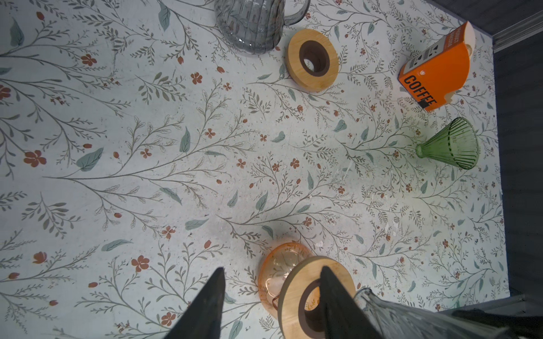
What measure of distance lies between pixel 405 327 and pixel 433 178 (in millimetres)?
424

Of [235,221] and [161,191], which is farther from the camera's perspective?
[235,221]

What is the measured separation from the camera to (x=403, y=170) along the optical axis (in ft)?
1.367

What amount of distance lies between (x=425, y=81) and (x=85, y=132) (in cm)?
59.5

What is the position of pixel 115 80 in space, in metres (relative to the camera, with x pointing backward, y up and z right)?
(-0.250, 0.109, -0.206)

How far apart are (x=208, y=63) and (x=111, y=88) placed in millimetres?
132

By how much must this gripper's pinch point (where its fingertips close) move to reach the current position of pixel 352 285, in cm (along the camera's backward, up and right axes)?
(-13.9, -8.1, 10.0)

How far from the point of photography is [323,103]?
360 millimetres

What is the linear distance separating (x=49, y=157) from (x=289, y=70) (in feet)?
1.102

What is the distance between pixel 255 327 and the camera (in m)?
0.286

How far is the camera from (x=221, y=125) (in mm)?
293

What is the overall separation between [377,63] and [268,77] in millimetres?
262

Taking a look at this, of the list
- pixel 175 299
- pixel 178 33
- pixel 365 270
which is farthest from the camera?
pixel 365 270

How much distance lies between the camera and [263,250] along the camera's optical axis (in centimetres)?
30.0

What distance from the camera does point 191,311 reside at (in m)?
0.067

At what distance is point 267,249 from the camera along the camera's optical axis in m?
0.302

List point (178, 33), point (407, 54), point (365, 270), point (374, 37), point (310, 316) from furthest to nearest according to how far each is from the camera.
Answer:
point (407, 54)
point (374, 37)
point (365, 270)
point (178, 33)
point (310, 316)

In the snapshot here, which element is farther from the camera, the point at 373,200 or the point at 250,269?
the point at 373,200

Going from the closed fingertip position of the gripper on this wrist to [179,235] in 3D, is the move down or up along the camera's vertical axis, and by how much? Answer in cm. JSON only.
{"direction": "down", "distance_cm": 3.4}

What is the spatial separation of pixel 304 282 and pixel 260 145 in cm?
19.1

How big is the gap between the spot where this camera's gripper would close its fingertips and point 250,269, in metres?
0.220

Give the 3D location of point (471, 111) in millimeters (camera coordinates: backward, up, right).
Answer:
(-520, 150, 546)

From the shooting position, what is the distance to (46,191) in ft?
0.721

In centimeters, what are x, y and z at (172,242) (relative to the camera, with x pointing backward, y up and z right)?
(-25.9, -9.2, -13.5)

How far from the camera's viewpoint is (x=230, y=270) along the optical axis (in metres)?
0.281

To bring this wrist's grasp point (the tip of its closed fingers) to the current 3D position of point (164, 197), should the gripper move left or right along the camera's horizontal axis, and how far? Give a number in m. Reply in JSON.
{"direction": "left", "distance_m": 0.145}

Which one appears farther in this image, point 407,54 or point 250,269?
point 407,54
